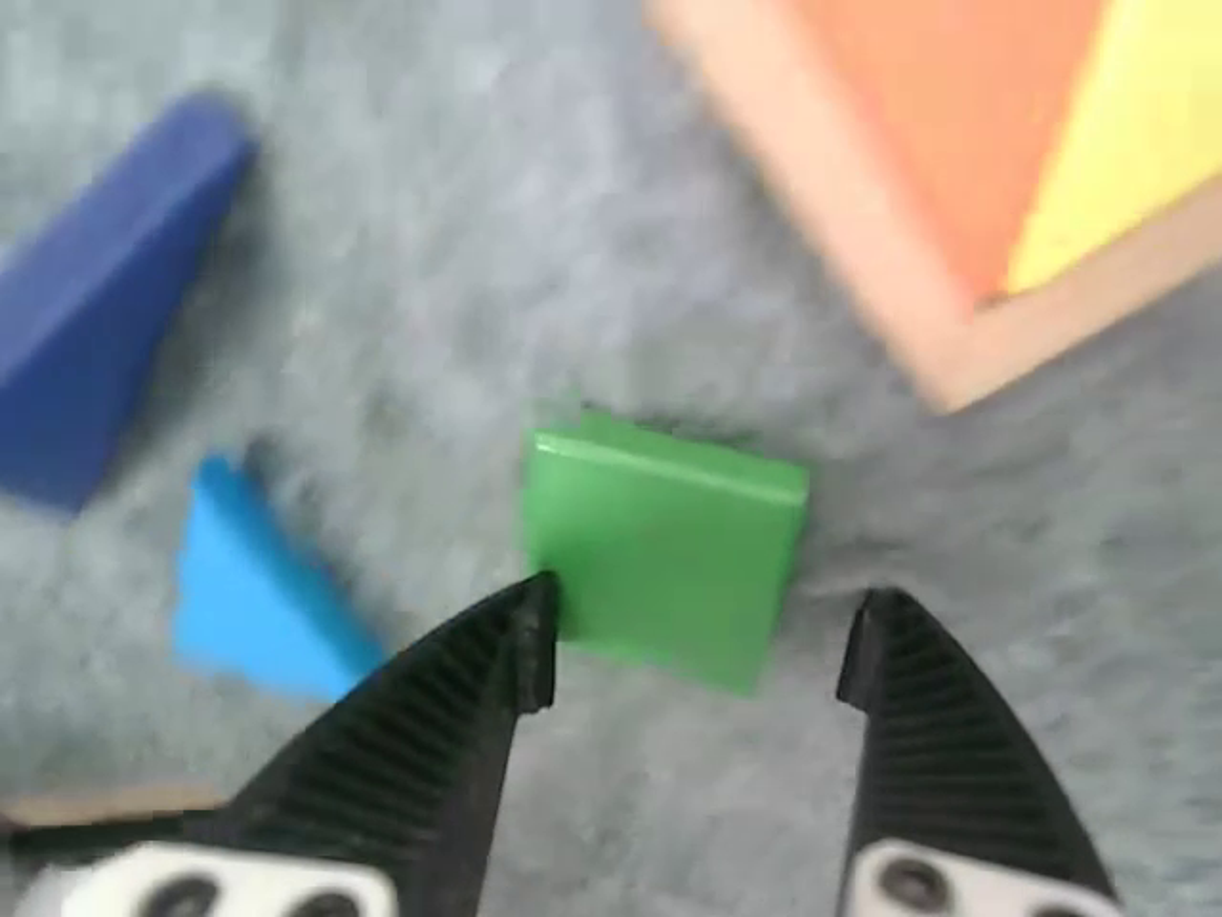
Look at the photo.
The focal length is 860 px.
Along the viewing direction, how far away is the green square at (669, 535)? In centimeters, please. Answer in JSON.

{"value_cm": 11.0}

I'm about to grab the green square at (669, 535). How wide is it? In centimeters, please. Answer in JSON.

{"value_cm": 3.5}

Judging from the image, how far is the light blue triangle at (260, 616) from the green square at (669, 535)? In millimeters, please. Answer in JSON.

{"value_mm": 59}

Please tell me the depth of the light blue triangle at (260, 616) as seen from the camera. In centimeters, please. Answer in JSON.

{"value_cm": 12.2}

